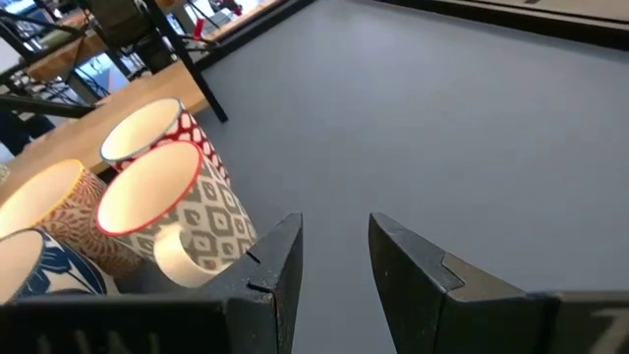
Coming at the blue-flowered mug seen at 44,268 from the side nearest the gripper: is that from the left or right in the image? right
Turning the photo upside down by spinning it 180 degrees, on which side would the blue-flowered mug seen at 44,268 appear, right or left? right
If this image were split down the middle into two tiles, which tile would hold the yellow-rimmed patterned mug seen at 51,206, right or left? left
